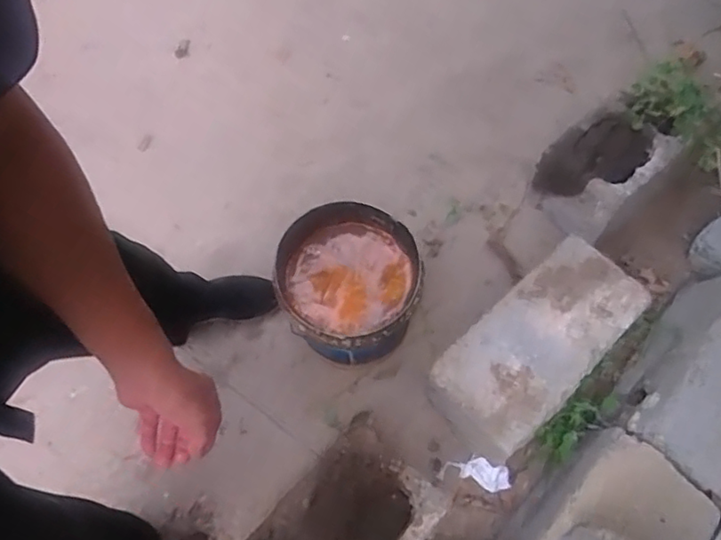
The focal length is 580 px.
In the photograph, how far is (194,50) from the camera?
57.45 inches

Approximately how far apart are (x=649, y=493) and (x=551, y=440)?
193 millimetres

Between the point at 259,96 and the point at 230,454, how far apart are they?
852mm

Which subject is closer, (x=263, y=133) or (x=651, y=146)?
(x=651, y=146)

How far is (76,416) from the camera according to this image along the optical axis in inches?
44.89

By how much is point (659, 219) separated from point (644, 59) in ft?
1.345

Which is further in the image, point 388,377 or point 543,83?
point 543,83

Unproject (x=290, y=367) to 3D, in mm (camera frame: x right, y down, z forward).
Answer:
(-142, 198, 1196)

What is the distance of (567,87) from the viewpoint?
4.514 ft

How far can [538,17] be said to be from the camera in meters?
1.550

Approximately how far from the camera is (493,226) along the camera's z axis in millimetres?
1291

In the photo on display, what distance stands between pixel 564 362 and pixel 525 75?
81.9 cm

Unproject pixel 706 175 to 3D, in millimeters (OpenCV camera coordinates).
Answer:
(760, -208, 1253)

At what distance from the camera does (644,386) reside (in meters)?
1.004

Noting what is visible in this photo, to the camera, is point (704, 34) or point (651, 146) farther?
point (704, 34)

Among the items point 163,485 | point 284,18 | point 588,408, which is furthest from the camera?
point 284,18

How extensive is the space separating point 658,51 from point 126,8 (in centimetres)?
135.1

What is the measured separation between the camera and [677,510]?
86.9 centimetres

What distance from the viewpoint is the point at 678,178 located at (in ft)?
4.178

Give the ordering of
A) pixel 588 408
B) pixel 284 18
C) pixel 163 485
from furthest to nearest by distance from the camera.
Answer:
pixel 284 18
pixel 163 485
pixel 588 408

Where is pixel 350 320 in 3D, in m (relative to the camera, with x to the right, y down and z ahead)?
(-0.016, 0.086, 1.005)

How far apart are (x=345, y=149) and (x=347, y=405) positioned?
59.7 cm

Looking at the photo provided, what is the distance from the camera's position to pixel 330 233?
1081 millimetres
